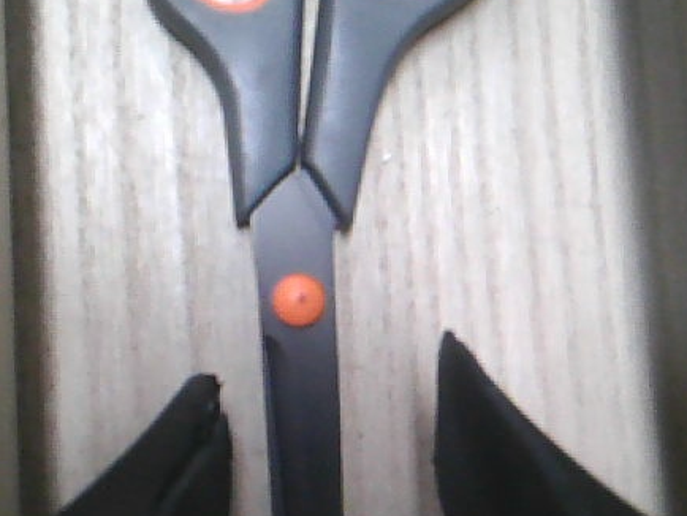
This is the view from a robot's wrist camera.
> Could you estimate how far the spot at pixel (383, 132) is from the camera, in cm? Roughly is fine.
16
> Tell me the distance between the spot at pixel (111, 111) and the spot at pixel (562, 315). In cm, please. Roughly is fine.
10
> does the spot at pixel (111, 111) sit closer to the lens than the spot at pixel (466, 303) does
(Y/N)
Y
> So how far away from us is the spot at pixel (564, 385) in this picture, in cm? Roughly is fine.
17
